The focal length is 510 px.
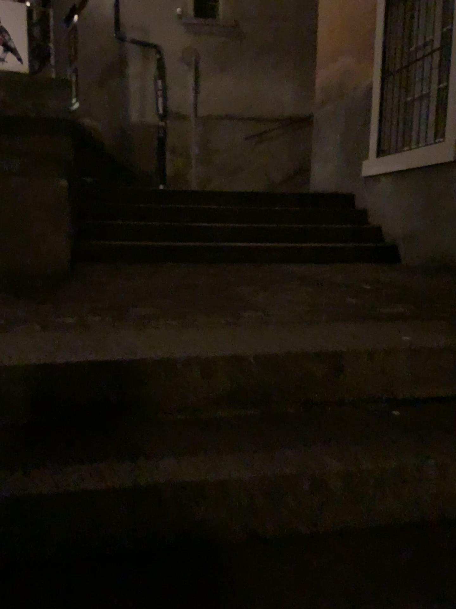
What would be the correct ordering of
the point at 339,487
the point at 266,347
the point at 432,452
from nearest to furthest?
the point at 339,487 < the point at 432,452 < the point at 266,347

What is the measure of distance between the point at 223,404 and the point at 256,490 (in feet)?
1.05

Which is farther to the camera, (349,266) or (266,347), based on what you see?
(349,266)

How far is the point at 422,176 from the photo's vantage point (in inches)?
158

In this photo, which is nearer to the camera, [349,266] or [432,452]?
[432,452]

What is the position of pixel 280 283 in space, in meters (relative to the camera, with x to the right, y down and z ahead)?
(0.29, -0.08, 2.72)

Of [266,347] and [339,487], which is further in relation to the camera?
[266,347]

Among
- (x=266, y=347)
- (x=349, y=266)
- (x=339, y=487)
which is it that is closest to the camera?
(x=339, y=487)

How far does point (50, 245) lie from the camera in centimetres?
266

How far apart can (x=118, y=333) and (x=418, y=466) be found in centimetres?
90

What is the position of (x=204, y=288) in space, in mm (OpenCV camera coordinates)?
(-112, -49, 2488)

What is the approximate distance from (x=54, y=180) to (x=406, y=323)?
1885 mm

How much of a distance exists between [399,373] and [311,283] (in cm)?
130

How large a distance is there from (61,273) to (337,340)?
69.0 inches

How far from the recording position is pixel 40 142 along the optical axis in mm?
2594

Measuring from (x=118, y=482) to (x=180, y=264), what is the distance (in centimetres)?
261

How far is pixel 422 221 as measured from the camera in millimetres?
4023

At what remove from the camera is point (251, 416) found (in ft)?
4.52

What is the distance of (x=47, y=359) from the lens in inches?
50.6

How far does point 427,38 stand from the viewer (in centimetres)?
420

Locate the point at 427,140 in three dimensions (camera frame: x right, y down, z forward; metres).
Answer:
(1.57, -1.23, 3.97)

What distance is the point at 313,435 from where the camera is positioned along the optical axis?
1.27m

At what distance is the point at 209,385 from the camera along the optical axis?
1.36 metres
